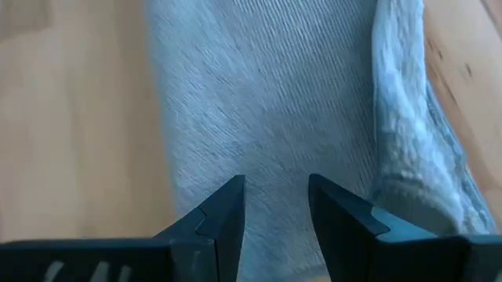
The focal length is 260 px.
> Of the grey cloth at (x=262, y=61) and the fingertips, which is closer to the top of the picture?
The grey cloth at (x=262, y=61) is closer to the top edge than the fingertips.
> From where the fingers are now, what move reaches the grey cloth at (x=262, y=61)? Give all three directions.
0.006 metres left, 0.048 metres up and 0.043 metres forward from the fingertips.
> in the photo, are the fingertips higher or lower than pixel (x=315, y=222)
In the photo, the fingertips appear higher than pixel (x=315, y=222).
